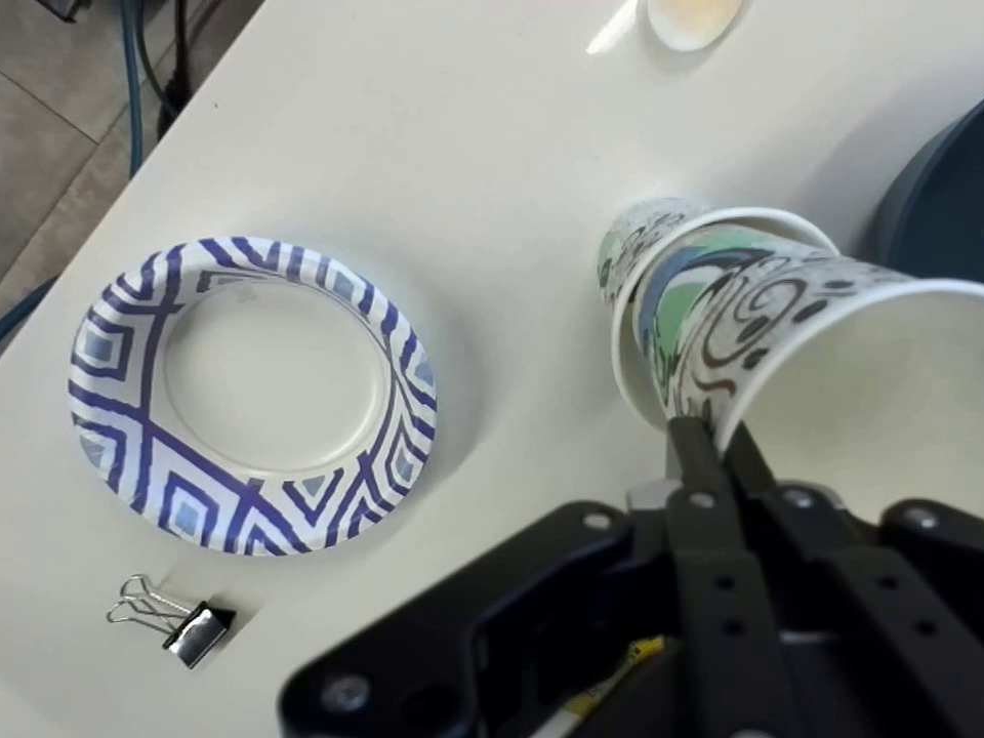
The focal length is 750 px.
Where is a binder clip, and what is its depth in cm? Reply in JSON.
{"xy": [195, 626], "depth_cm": 38.8}
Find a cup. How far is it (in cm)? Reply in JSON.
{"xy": [892, 377], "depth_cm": 19.8}
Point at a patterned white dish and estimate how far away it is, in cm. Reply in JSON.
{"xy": [268, 508], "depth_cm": 35.9}
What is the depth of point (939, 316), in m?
0.181
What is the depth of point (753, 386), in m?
0.148
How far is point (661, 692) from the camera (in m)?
0.087
